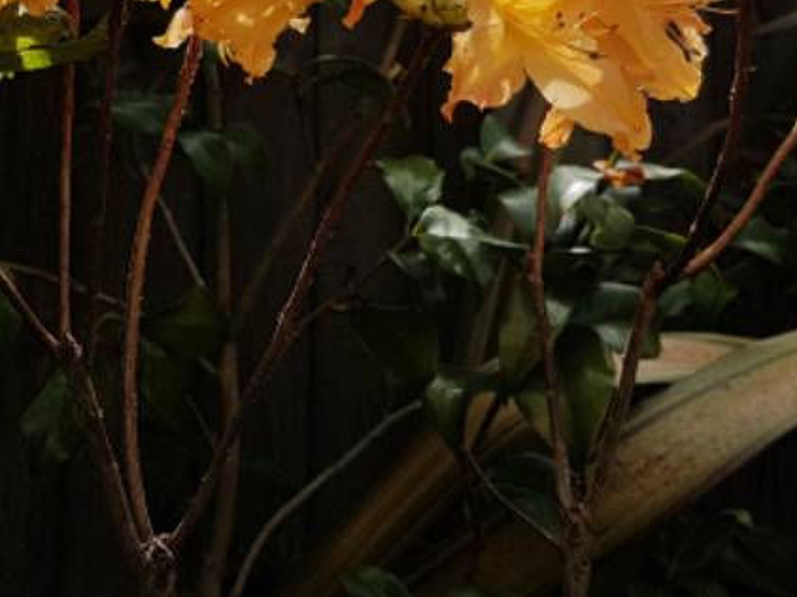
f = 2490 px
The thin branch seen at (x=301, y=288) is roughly 0.006 m across.
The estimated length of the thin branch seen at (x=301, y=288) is 0.189 m.
